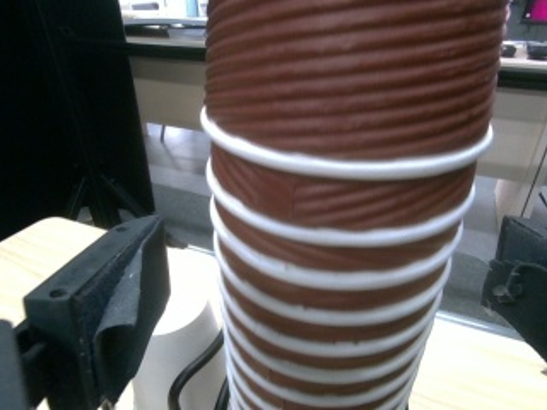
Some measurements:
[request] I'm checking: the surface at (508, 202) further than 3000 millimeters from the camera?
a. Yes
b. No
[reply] b
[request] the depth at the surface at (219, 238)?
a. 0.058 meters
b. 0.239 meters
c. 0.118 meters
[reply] c
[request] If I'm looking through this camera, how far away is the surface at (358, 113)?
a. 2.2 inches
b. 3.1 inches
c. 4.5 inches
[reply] b
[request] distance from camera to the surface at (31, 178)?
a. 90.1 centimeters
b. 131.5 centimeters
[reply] b
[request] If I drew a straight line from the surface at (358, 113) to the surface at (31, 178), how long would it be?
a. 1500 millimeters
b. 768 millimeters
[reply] a
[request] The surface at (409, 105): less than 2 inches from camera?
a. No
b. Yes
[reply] a
